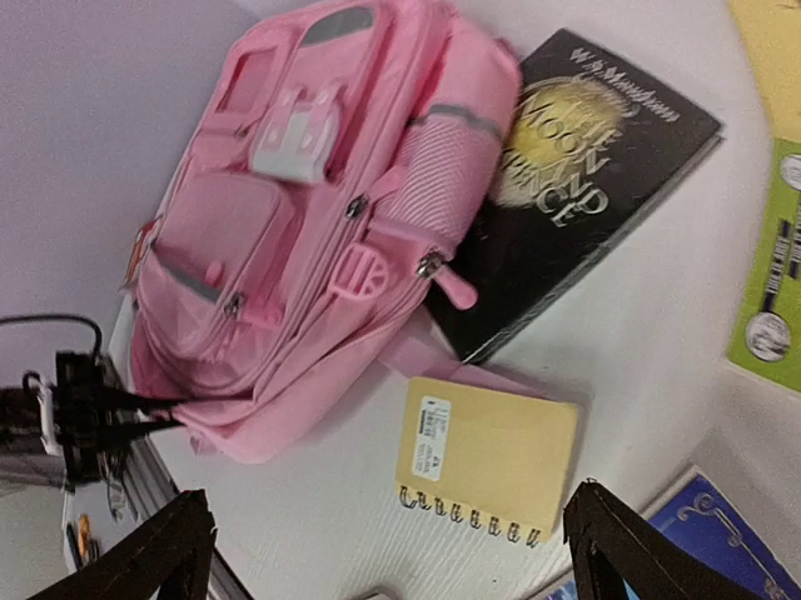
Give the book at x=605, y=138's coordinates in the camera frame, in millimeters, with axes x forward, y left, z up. (228, -130, 100)
